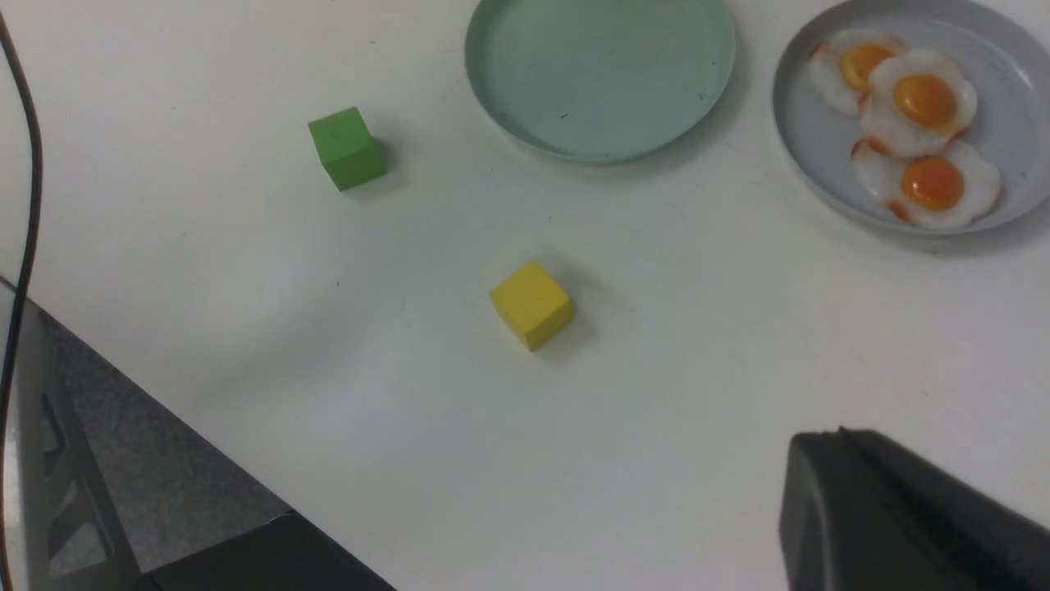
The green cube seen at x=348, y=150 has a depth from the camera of 48.9 cm.
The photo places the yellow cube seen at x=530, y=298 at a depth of 44.4 cm.
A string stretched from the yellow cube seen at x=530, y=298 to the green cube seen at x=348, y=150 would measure 16.1 cm.
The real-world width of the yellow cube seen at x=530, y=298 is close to 3.8 cm.
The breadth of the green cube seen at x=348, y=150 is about 3.7 cm.
